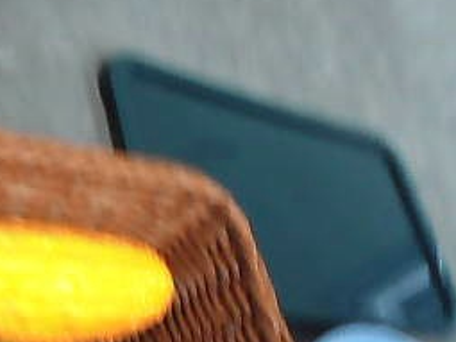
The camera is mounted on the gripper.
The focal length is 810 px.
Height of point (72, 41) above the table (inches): 0.0
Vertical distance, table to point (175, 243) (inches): 1.6
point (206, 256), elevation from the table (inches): 1.9
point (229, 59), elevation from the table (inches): 0.0
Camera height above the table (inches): 11.0
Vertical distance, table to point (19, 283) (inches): 2.4
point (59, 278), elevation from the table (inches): 2.4
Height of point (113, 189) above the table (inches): 2.2
